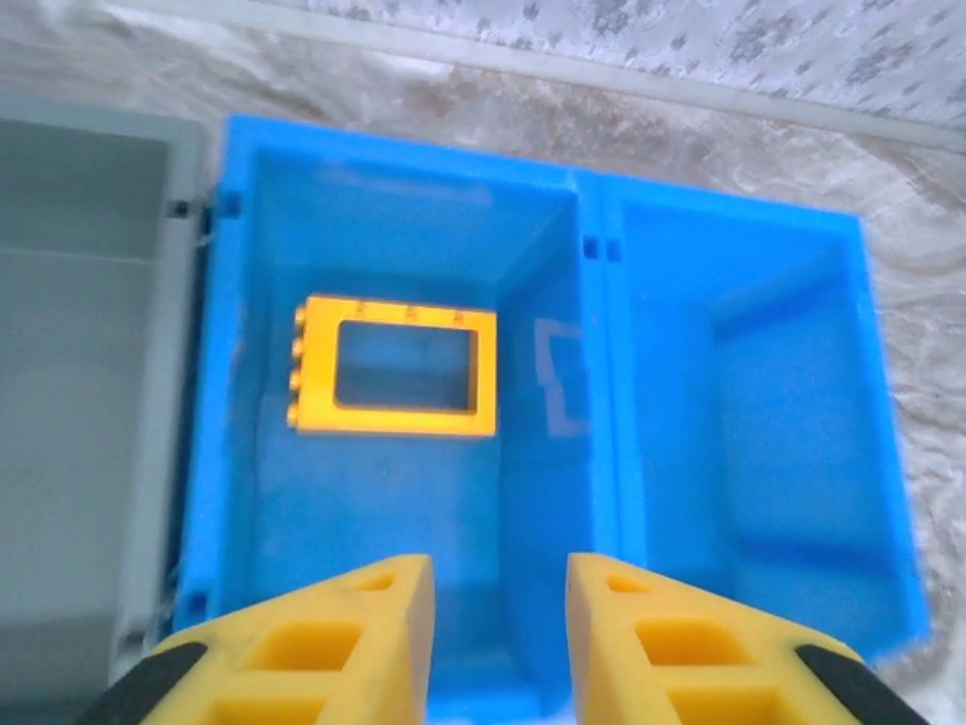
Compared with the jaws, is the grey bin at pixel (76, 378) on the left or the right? Left.
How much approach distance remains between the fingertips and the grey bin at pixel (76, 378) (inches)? 7.0 inches.
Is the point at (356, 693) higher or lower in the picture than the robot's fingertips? Lower.
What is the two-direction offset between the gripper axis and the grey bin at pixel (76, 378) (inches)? 7.9 inches to the left, then 2.1 inches down.
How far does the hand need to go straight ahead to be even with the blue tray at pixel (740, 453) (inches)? 9.3 inches.
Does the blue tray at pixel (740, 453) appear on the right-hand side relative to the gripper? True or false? True.
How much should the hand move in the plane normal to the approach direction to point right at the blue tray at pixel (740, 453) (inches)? 5.9 inches to the right, then 5.3 inches down.
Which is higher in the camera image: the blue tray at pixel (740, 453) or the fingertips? The blue tray at pixel (740, 453).
